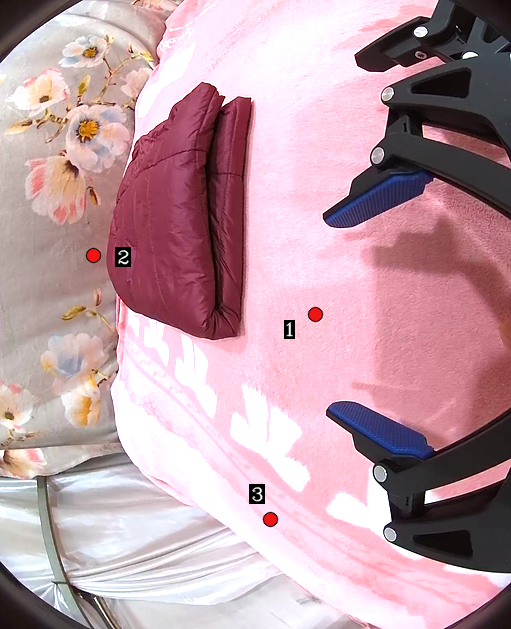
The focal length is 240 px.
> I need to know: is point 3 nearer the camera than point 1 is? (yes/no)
no
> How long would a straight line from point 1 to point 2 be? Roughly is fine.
The distance separating point 1 and point 2 is roughly 58 cm.
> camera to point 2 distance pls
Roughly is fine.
Point 2 is at a depth of 48 cm.
